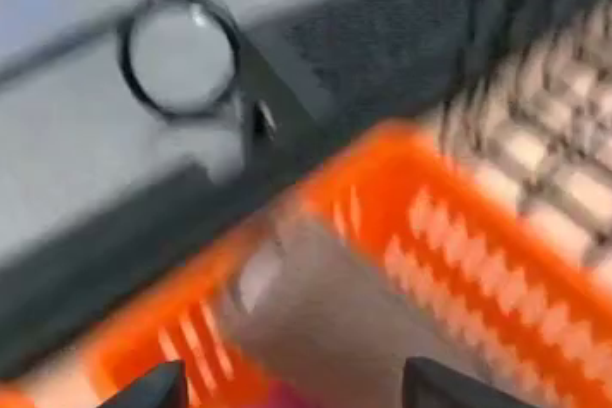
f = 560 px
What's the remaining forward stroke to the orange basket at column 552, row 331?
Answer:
Roughly 1.9 in.
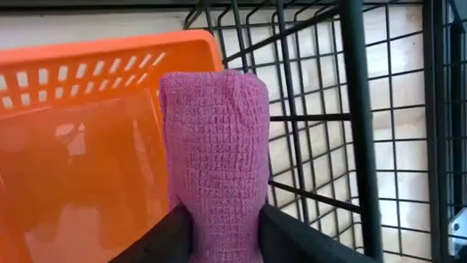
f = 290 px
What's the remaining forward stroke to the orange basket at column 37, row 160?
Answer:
Roughly 1.6 in.
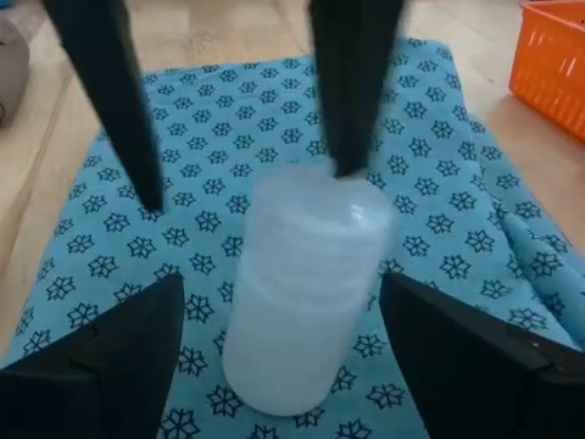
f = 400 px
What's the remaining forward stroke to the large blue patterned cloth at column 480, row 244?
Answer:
Roughly 0.7 in.
